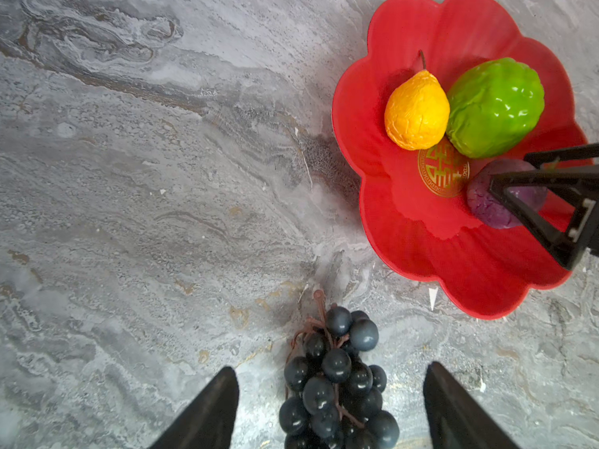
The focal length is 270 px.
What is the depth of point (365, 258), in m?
0.23
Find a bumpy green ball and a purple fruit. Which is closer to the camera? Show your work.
Bumpy green ball: at (495, 96), depth ≈ 21.0 cm
Purple fruit: at (487, 208), depth ≈ 23.7 cm
Comparison: 21.0 < 23.7
Closer: bumpy green ball
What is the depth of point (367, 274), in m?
0.23
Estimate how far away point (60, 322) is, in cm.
17.0
